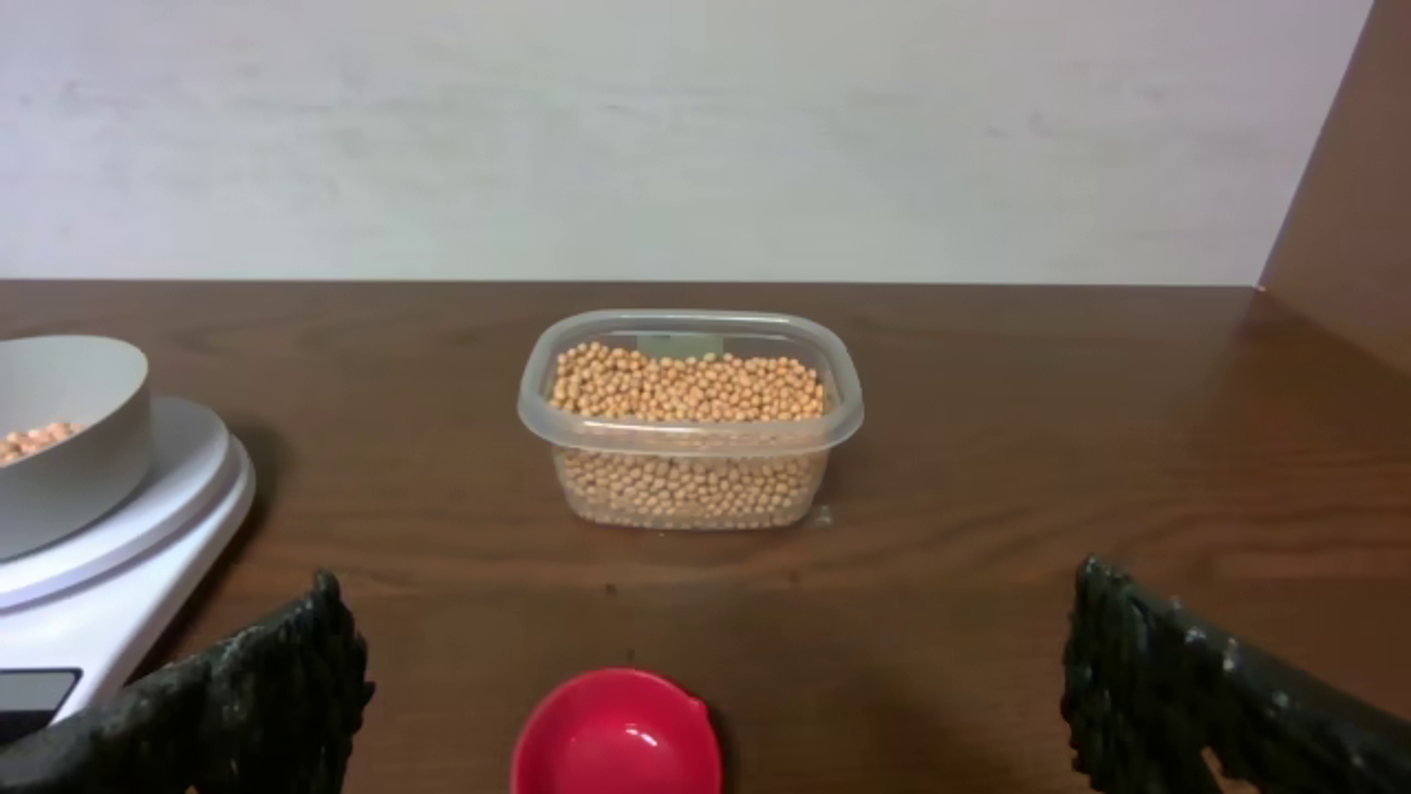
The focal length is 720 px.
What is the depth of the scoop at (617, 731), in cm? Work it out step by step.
True size ≈ 6.0 cm
Endpoints: (523, 731), (713, 731)
Size in the image = 713 - 523 = 190 px
Depth = focal length × true size / size in the image = 720 × 6.0 / 190 = 22.7 cm
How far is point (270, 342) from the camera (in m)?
0.498
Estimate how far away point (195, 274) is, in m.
0.575
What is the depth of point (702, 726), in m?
0.226
